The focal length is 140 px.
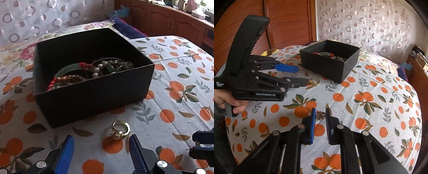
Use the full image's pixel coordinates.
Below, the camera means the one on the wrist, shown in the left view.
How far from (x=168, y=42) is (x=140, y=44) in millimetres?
90

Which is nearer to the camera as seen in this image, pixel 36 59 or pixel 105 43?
pixel 36 59

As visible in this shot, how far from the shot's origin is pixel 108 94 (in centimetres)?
14.2

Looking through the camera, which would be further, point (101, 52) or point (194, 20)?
point (194, 20)

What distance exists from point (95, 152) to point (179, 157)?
92 millimetres

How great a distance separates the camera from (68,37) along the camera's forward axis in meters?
0.205

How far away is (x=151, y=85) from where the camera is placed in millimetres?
200

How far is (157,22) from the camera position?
1.405 m

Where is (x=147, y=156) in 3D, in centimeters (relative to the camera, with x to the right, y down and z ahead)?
(2.8, 4.6, 8.1)

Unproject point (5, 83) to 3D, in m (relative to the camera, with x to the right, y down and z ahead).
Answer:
(-0.193, -0.013, 0.210)

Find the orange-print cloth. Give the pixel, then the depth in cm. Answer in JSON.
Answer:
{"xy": [179, 85], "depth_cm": 20.3}

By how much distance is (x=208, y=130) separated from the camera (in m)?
0.140

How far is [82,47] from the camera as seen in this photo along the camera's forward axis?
0.221 m

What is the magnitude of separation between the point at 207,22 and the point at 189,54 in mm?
1118

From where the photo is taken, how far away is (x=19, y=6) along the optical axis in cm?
130.7

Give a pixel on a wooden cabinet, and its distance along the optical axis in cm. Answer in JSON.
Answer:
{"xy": [169, 16], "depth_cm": 123.1}

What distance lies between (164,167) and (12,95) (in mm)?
230

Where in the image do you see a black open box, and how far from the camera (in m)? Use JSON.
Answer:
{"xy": [93, 94], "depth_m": 0.134}

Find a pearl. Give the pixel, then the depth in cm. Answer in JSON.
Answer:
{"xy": [121, 129], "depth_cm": 14.6}

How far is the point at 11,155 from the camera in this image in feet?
0.378

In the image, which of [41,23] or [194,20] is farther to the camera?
[41,23]
